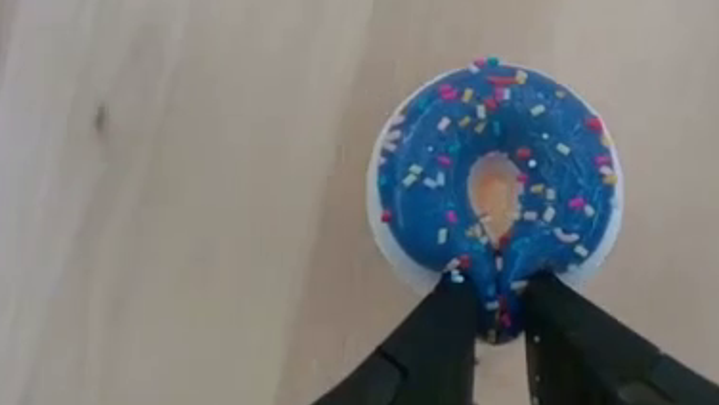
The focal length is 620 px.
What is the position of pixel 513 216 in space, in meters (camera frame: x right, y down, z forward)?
(0.026, 0.002, 0.103)

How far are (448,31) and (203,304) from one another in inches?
3.81

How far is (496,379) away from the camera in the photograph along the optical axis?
0.16 metres

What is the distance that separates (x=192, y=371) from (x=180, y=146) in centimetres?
6.0

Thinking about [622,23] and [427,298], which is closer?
[427,298]

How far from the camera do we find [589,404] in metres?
0.07

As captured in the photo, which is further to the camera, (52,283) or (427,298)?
(52,283)

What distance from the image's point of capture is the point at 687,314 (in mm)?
155

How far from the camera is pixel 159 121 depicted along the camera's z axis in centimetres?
16.9

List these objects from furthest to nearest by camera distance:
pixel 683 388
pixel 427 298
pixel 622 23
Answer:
pixel 622 23 → pixel 427 298 → pixel 683 388

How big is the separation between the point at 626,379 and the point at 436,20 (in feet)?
0.38

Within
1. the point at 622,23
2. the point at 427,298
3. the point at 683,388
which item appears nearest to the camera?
the point at 683,388

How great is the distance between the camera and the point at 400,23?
16.1 centimetres

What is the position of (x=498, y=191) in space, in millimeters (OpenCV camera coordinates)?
(24, -2, 105)

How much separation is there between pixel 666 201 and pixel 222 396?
0.423 feet

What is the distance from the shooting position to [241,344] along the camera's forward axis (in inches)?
6.65

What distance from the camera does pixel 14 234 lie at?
174 millimetres

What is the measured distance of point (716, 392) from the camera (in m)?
0.06

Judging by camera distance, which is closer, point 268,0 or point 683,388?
point 683,388

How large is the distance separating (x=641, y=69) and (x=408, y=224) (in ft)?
0.30

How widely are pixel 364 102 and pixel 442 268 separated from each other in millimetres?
73

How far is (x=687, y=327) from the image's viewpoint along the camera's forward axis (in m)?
0.15

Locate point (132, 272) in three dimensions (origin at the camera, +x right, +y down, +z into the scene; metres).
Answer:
(-0.059, 0.019, 0.171)
